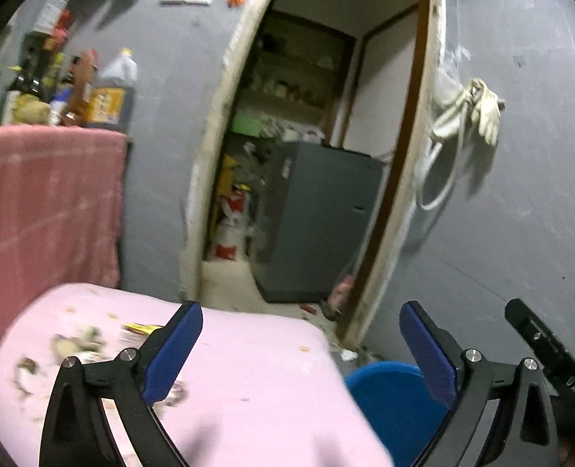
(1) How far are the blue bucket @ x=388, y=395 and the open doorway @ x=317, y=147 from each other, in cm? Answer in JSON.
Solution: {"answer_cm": 99.4}
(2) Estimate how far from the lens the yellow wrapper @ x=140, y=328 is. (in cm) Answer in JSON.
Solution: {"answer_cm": 21.6}
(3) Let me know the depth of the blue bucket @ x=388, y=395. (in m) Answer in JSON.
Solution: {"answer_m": 0.421}
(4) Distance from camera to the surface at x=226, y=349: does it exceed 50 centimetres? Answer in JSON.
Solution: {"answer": false}
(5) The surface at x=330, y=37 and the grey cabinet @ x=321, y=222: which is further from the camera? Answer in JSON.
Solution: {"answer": "surface at x=330, y=37"}
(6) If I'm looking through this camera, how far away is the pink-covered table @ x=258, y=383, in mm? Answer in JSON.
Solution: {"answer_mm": 237}
